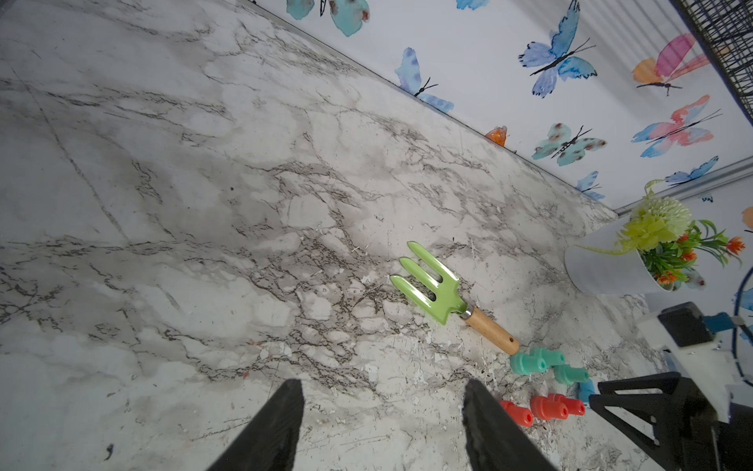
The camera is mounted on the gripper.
(1) Looking down the gripper's axis, how far ahead of the tips is the green garden fork seen at (x=432, y=285)?
Solution: Roughly 212 mm.
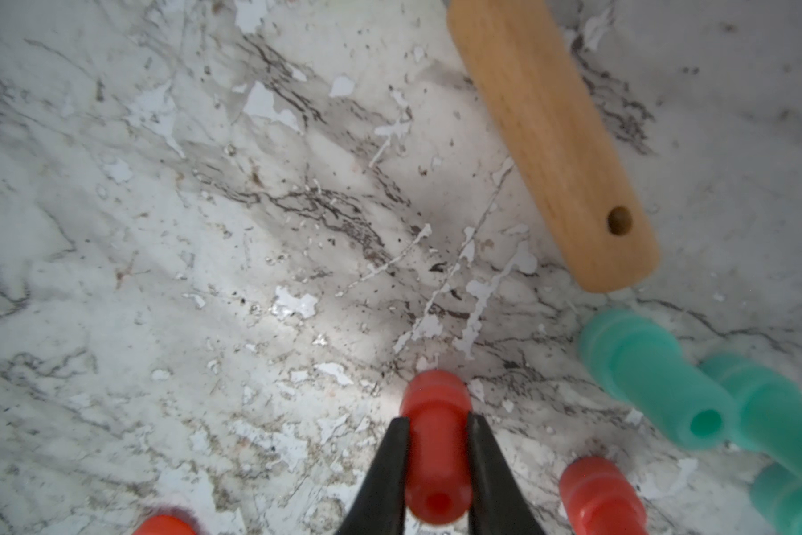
(2) Looking down the gripper's axis, how far ahead of the tips is the wooden-handled garden fork seen at (x=556, y=138)?
Solution: Roughly 15 mm.
